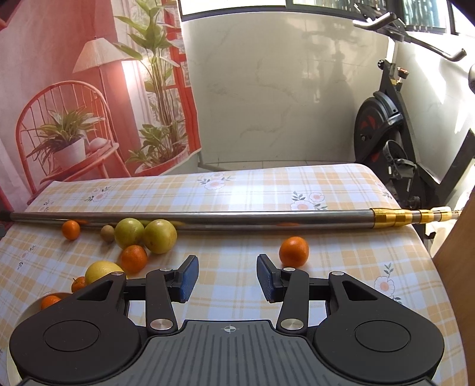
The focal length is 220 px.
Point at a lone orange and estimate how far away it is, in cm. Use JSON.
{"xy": [294, 251], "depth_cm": 24.0}
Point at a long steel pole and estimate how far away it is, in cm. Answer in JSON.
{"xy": [226, 220], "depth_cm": 30.3}
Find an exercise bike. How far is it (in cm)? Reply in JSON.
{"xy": [386, 131], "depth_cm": 73.3}
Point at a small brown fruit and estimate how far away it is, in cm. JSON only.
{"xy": [107, 233], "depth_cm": 31.7}
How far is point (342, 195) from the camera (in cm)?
34.9
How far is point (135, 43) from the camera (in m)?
0.703
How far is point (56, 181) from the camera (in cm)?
57.5
